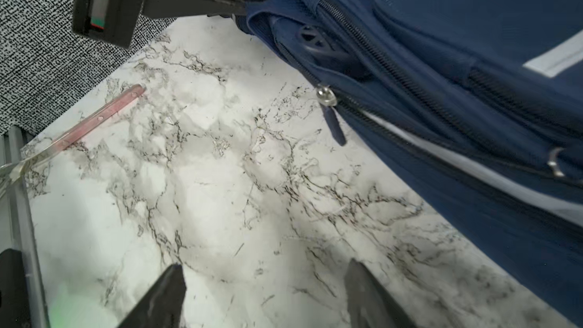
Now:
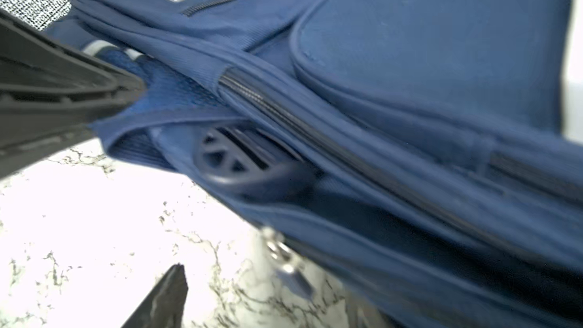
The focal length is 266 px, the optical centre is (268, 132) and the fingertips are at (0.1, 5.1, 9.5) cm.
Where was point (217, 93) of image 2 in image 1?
[315, 12]
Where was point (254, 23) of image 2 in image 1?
out of view
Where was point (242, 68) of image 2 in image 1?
out of view
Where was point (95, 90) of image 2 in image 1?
out of view
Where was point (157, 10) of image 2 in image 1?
out of view
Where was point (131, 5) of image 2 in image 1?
out of view
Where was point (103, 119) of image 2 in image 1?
[252, 1]
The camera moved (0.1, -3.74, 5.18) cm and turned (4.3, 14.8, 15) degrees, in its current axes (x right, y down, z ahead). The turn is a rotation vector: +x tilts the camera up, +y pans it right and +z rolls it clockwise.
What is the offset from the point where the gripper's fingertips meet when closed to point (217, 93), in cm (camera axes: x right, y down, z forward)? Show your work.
In image 1: (315, 12)
Lens distortion: small, but non-square pixels can throw off triangulation
Depth by eye ≈ 10.5 cm
Right of the camera = (x - centre x) * depth / focal length = (217 - 268) * 10.5 / 266 = -2.0 cm
Down from the camera = (y - centre y) * depth / focal length = (93 - 132) * 10.5 / 266 = -1.5 cm
Offset = (right, down, depth) - fingertips = (-2.0, -1.5, 10.5) - (0.1, 5.1, 9.5) = (-2.1, -6.6, 1.0) cm
Is that point where the fingertips would close? no
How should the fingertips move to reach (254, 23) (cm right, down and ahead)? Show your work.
In image 1: out of view, so can't triangulate
Depth by eye ≈ 13.1 cm
Right of the camera ≈ -0.7 cm
Down from the camera ≈ -5.0 cm
Offset = (right, down, depth) - fingertips = (-0.7, -5.0, 13.1) - (0.1, 5.1, 9.5) = (-0.8, -10.1, 3.6) cm
Is that point where the fingertips would close? no
